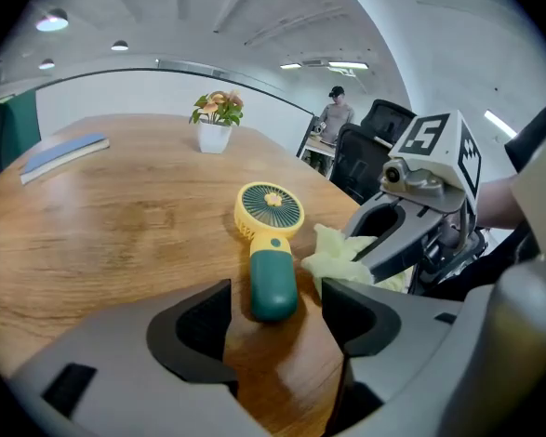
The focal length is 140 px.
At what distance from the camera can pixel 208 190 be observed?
0.199 m

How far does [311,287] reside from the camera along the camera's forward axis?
0.457 feet

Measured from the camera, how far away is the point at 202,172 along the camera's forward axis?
0.228 meters

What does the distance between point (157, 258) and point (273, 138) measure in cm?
104.1

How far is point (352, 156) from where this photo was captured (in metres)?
0.685

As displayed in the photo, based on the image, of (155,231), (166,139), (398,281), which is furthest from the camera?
(166,139)

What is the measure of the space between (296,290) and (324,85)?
617.5cm

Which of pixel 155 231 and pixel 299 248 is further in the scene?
pixel 299 248

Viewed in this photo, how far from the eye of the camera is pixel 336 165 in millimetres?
802

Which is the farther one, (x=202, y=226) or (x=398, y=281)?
(x=202, y=226)

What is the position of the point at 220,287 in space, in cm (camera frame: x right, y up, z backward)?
(-3.1, -4.2, -7.8)

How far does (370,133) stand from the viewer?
53.7 cm

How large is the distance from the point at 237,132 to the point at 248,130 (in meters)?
0.166

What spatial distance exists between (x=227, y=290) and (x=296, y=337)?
0.245 feet

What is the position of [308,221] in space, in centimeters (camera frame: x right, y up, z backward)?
(5.9, -0.6, -23.0)

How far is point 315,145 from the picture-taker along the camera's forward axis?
140.8 centimetres

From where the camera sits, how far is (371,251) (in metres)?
0.105

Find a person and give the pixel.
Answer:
(334,115)
